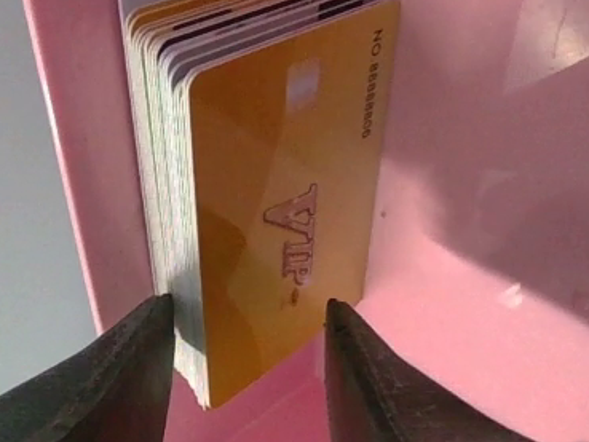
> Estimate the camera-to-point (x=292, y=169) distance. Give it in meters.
Its depth is about 0.139 m.
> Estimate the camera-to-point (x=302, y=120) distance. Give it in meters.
Its depth is about 0.134 m.
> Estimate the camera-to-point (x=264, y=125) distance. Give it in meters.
Its depth is about 0.126 m.
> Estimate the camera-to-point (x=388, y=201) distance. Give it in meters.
Its depth is about 0.167 m.
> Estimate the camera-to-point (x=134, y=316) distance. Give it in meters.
Its depth is about 0.125 m.
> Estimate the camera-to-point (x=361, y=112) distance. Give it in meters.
Its depth is about 0.148 m.
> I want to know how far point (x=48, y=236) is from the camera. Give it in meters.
Maybe 0.267 m.
